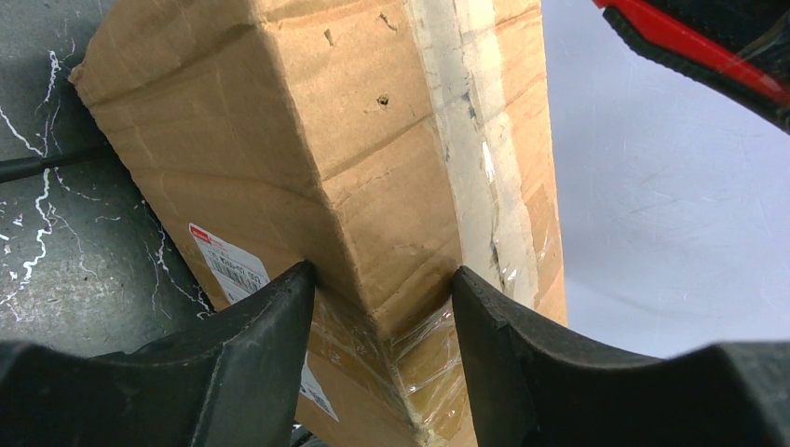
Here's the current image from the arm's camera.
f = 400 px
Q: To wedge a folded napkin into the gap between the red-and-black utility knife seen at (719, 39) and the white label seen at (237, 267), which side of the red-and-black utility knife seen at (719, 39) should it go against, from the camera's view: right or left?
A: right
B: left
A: B
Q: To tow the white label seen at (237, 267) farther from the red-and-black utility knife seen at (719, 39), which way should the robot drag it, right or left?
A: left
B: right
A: A
